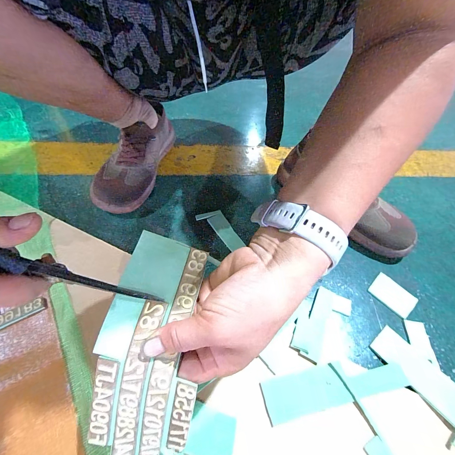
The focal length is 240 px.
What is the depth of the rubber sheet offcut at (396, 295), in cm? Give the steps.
Opposite edges: (373, 281), (412, 310)
Real span ~ 6.8 cm
Span in pixels = sqrt((412 - 373)**2 + (310 - 281)**2) = 49 px
Distance = focal length * real span / span in pixels = 240 * 6.8 / 49 = 33.3 cm
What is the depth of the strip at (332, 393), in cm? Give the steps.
Opposite edges: (265, 405), (397, 365)
Real span ~ 14.7 cm
Span in pixels = sqrt((397 - 265)**2 + (405 - 365)**2) = 138 px
Distance = focal length * real span / span in pixels = 240 * 14.7 / 138 = 25.6 cm
